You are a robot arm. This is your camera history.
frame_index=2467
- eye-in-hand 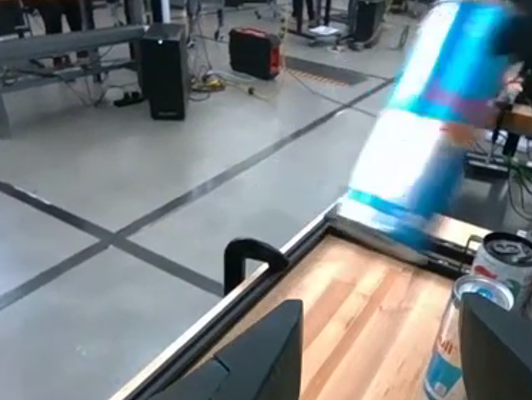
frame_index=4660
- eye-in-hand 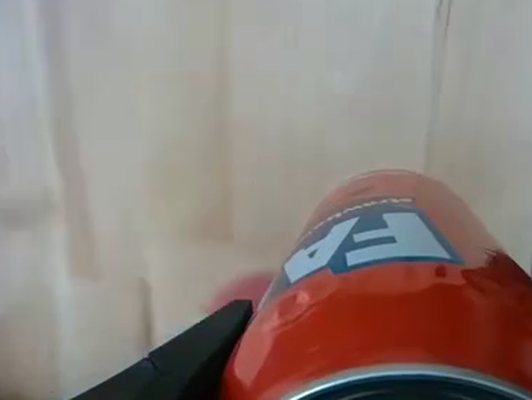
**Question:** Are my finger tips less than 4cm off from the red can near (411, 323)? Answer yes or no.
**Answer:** No.

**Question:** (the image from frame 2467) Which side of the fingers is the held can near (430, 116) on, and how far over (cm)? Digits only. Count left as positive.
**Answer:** -4.1

